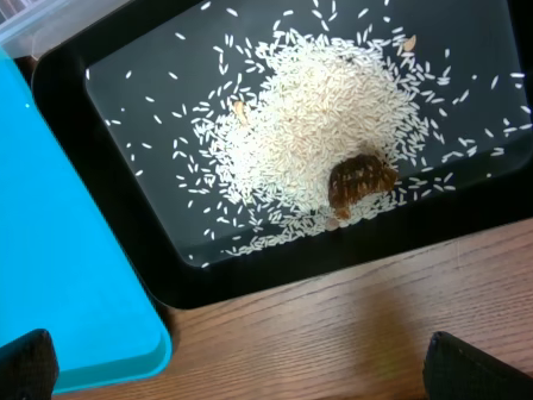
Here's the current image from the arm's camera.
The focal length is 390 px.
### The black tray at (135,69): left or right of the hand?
Going by the photo, left.

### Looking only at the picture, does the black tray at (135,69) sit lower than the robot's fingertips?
No.

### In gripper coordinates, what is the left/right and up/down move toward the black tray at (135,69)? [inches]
Move the gripper 2.7 inches to the left and 2.0 inches up.

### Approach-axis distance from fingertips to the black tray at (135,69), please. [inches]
7.5 inches.

